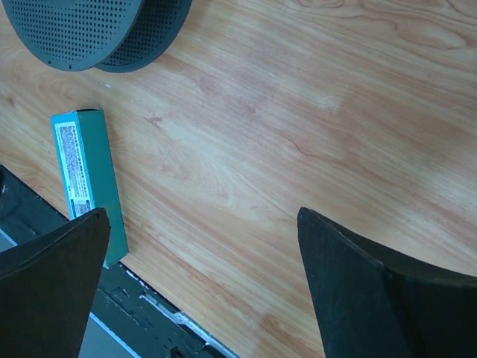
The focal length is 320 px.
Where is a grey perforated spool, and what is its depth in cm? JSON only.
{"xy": [110, 35], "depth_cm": 26.5}
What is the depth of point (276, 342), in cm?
33.9
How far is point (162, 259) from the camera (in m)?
0.392
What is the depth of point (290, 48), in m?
0.262
